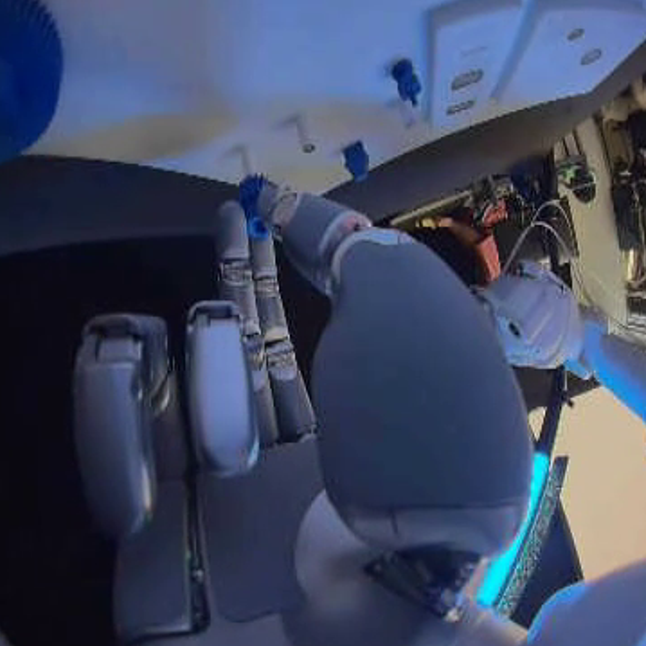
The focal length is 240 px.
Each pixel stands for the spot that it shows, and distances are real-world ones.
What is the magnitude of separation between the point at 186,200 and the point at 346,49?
16.6cm

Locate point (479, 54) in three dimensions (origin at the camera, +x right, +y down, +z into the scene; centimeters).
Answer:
(9.4, -12.4, 8.9)

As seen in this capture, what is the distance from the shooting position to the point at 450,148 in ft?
0.820

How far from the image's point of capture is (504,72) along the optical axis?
0.105 m

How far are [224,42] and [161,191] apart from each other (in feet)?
0.401

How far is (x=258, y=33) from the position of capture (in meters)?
0.065

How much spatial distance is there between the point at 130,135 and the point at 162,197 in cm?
8.1

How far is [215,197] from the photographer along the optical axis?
7.88 inches

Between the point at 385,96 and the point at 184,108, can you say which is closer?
the point at 184,108

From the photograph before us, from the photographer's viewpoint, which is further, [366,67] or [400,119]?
[400,119]

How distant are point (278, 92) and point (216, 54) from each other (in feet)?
0.139

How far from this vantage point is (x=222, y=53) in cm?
6.8

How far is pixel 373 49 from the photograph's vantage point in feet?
0.293

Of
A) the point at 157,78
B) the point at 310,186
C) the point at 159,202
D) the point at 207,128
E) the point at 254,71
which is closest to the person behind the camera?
the point at 157,78

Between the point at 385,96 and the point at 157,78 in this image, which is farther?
the point at 385,96

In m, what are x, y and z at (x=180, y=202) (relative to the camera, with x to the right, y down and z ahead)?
(-0.126, -0.084, 0.181)

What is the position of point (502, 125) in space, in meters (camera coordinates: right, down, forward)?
(0.217, -0.184, 0.201)

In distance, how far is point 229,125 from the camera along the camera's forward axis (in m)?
0.114

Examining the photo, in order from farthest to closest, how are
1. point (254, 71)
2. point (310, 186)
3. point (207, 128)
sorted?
point (310, 186) > point (207, 128) > point (254, 71)

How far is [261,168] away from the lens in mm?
179

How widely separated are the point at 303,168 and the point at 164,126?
135 millimetres

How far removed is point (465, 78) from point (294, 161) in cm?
14.3

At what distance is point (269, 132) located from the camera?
0.444 ft
